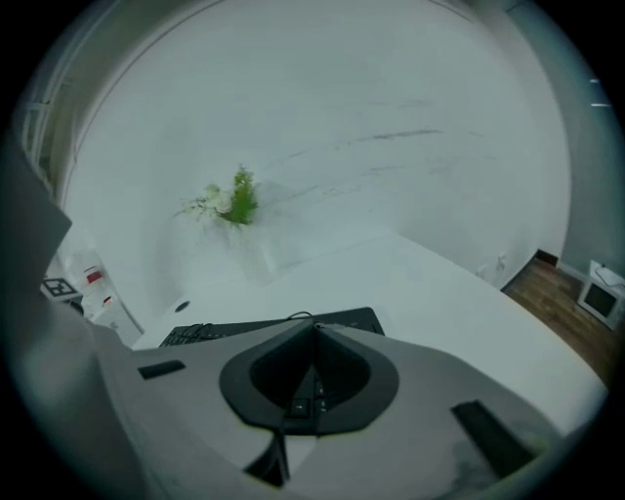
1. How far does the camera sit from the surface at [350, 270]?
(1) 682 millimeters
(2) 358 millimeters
2
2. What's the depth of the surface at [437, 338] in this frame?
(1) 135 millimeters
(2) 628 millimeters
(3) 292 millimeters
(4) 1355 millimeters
1
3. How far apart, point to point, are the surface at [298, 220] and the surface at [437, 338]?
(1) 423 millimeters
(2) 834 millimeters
1
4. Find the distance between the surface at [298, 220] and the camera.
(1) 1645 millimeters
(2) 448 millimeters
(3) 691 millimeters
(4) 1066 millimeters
2
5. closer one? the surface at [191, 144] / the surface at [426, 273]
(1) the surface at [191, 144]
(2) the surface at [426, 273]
2
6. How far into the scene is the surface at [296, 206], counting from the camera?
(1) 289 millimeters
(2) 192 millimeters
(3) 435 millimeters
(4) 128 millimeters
3
